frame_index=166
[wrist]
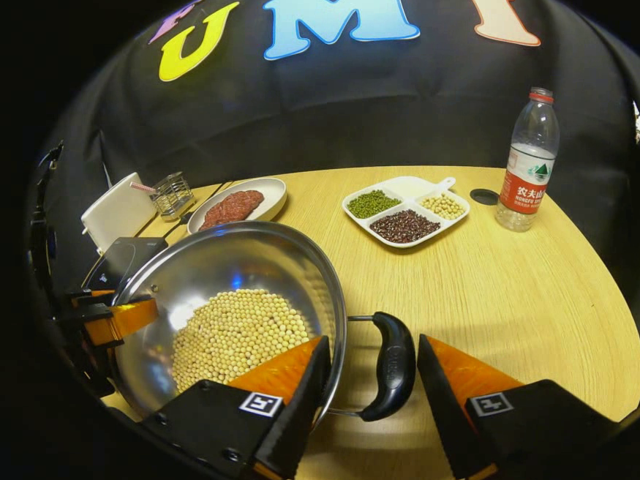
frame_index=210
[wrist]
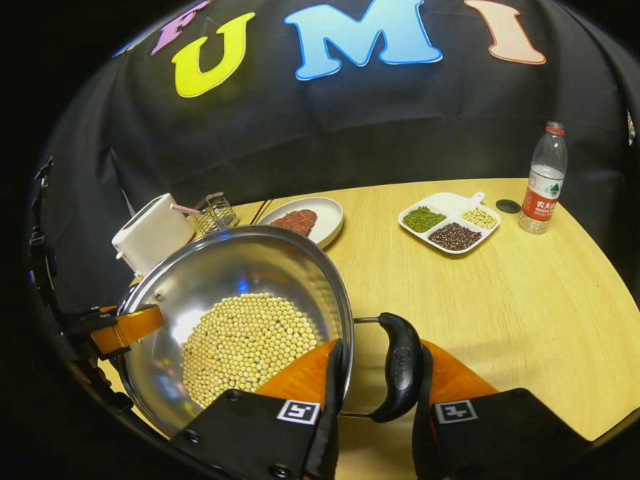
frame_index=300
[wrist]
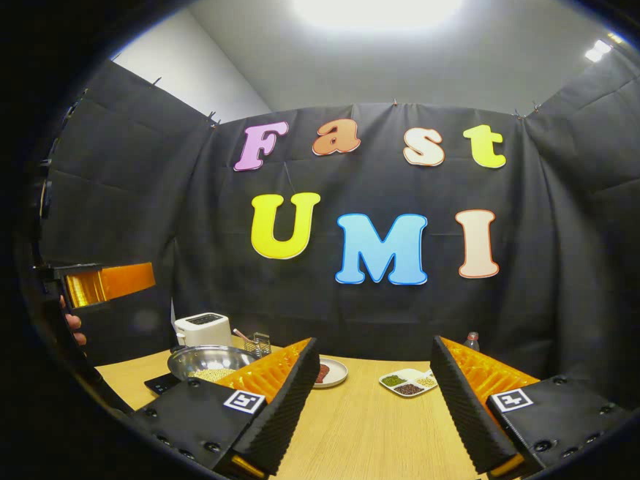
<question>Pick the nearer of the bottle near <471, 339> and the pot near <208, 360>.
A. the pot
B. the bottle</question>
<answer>B</answer>
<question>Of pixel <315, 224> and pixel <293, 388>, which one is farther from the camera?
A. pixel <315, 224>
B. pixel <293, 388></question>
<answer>A</answer>
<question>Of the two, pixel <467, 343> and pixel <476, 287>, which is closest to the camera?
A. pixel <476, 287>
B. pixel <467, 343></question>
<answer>B</answer>
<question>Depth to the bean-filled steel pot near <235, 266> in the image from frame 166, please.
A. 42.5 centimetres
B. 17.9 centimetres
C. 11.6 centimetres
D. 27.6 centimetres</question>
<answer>D</answer>
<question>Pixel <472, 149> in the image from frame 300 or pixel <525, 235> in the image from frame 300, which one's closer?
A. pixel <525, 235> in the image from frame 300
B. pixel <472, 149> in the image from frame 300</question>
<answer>A</answer>
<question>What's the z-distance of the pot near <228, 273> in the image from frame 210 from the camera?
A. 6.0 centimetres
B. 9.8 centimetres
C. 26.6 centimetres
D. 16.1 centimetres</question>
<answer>C</answer>
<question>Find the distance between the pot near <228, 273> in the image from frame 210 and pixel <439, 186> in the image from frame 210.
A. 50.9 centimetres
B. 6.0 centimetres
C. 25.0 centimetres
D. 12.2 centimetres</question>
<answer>A</answer>
